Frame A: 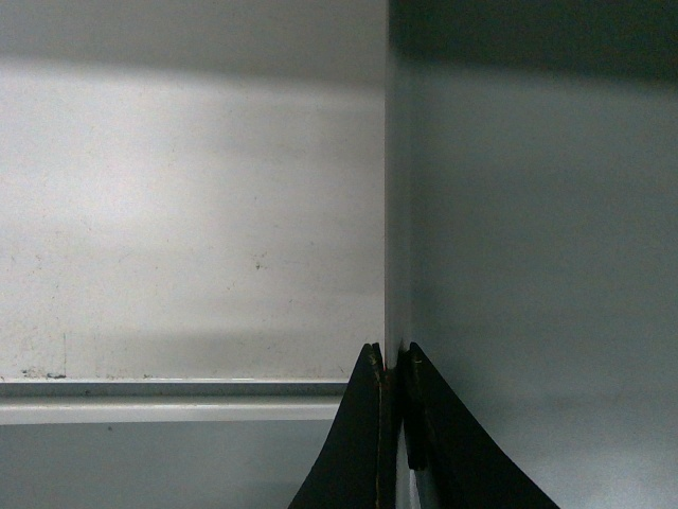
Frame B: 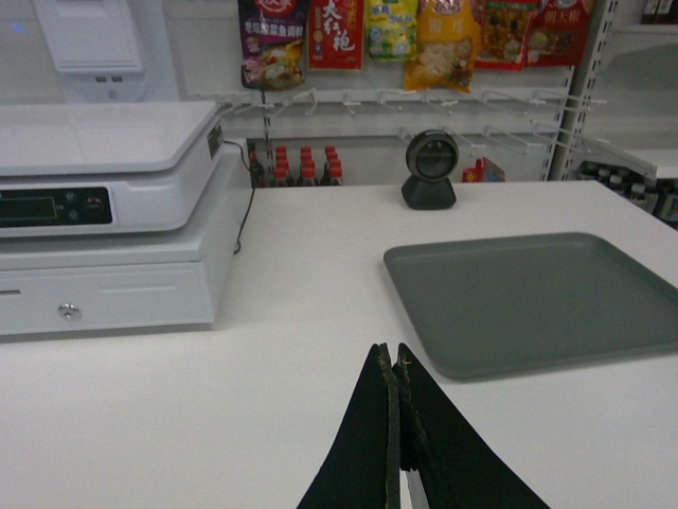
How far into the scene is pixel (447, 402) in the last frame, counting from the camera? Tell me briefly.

Maybe 7.8 cm.

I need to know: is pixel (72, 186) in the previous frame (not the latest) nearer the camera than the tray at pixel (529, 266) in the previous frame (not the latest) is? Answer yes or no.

no

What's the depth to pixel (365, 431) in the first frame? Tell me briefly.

Looks like 7.1 cm.

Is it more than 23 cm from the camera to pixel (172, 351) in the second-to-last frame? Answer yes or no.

no

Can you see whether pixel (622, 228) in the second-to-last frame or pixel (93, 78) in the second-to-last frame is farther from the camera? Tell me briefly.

pixel (93, 78) in the second-to-last frame

